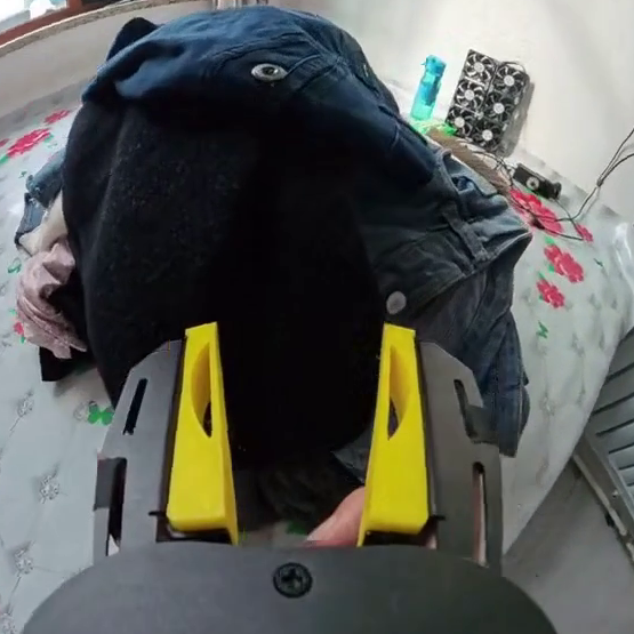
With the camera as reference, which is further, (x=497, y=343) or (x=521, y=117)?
(x=521, y=117)

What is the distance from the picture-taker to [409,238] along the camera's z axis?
25.4 cm

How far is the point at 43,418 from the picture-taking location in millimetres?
365

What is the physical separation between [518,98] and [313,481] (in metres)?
1.29

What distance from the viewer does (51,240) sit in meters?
0.39

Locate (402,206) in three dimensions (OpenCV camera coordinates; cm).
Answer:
(7.2, -9.1, 25.2)

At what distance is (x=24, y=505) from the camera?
28.5cm

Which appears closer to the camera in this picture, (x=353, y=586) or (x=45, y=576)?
(x=353, y=586)

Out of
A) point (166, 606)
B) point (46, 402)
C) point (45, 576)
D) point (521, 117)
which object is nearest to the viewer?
point (166, 606)

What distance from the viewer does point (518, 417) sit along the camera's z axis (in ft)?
0.90

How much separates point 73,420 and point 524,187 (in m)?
1.35

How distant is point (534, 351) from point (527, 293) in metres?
0.15

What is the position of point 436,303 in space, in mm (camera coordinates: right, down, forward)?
(99, -12, 255)

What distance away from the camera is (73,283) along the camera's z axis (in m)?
0.37

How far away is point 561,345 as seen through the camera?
0.57 meters

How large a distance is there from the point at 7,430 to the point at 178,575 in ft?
1.88

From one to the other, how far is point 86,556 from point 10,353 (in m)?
0.39

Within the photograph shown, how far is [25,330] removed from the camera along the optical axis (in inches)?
14.65

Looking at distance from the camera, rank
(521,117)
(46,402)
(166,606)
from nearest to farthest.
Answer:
(166,606), (46,402), (521,117)

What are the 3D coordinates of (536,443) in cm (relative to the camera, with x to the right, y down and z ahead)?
(37.2, 20.3, 44.2)

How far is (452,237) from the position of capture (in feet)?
0.86

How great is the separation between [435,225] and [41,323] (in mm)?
508

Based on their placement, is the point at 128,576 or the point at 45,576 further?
the point at 45,576
